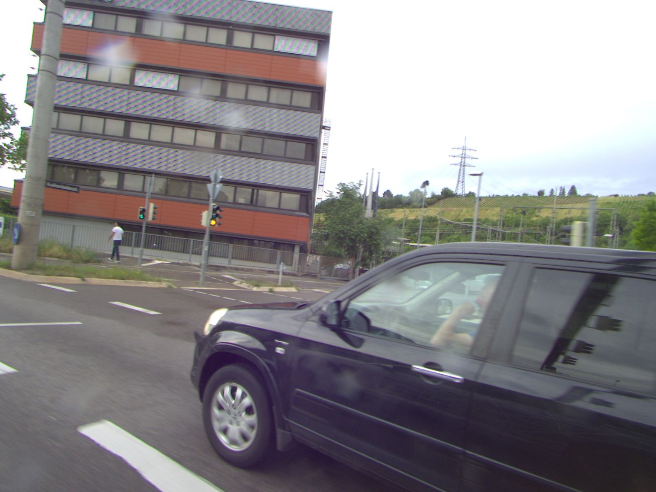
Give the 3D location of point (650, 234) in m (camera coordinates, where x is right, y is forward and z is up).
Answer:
(21.16, 27.23, 0.74)

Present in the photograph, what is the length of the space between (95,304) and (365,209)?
2370 centimetres

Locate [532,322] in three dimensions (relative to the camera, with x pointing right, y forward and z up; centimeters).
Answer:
(98, 197, -35)

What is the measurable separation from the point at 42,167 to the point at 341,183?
23328mm

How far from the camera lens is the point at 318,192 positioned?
6081 cm

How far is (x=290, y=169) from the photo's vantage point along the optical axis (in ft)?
104

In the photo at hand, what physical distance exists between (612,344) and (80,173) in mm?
36785

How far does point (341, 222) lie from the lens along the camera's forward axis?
34514 mm

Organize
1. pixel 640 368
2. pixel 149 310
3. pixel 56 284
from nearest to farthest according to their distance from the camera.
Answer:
pixel 640 368 → pixel 149 310 → pixel 56 284

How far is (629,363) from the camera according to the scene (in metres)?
2.76

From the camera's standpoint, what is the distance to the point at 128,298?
9753 millimetres

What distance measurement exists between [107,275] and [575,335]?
1323 cm

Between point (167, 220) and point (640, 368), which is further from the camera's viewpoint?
point (167, 220)

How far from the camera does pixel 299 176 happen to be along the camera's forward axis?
104 ft

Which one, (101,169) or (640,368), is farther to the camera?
(101,169)

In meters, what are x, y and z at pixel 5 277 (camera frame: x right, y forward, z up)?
(-8.69, 10.66, -0.82)

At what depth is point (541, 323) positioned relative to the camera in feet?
6.18

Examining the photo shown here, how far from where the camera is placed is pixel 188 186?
3192 centimetres

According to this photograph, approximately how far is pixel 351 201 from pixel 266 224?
6813 millimetres

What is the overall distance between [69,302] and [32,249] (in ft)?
15.3

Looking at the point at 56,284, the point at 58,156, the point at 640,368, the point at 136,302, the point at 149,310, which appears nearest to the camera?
the point at 640,368

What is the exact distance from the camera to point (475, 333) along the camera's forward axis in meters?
3.39

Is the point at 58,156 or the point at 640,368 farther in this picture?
the point at 58,156
